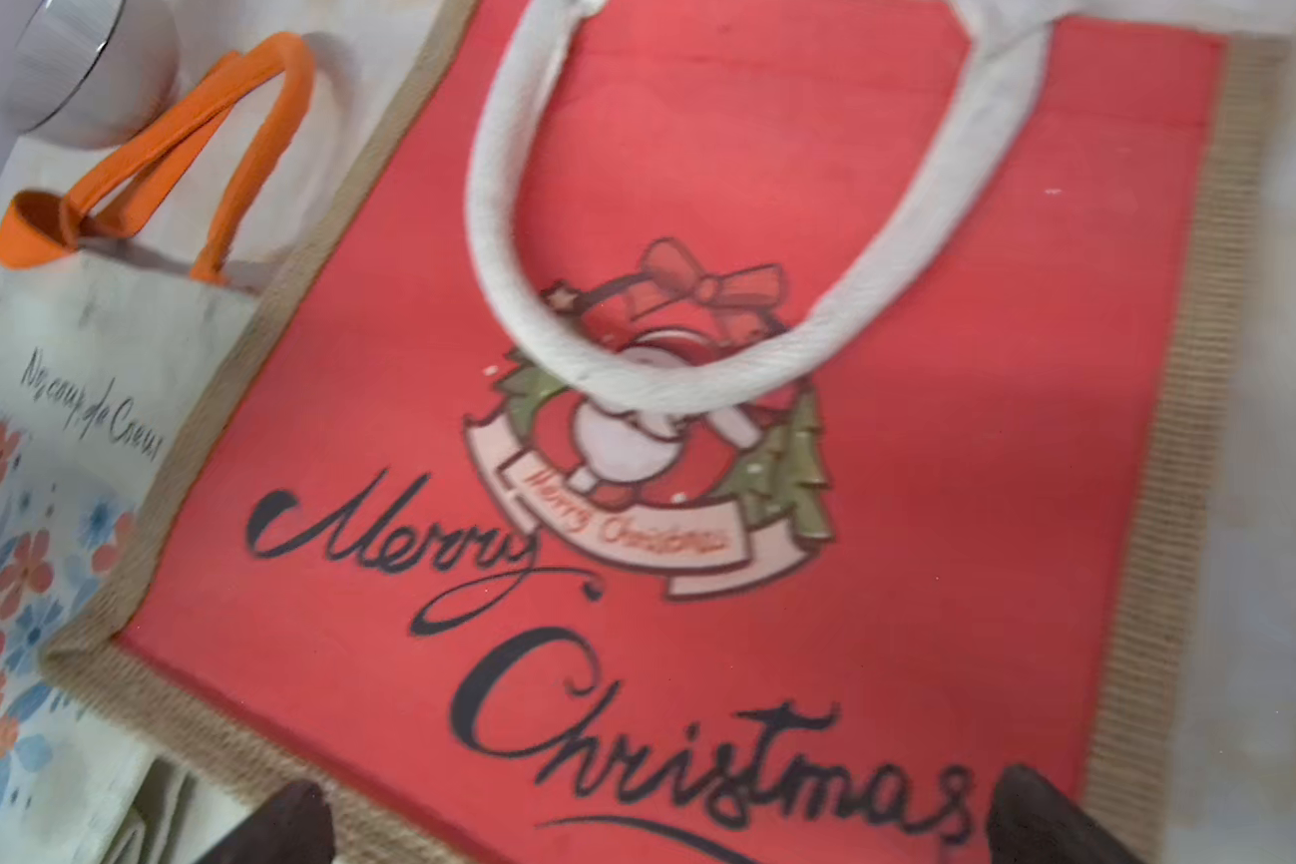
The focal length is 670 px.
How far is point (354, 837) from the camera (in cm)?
16.0
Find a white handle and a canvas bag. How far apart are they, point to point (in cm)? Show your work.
White handle: pixel (994, 99), depth ≈ 18.6 cm
Canvas bag: pixel (660, 623), depth ≈ 17.0 cm
Offset across the image ≈ 16.0 cm
Depth offset = 18.6 - 17.0 = 1.6 cm
Straight-line distance = √(offset across the image² + depth offset²) = √(16.0² + 1.6²) = 16.1 cm
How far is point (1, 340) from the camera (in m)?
0.409
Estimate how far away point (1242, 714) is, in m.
0.149
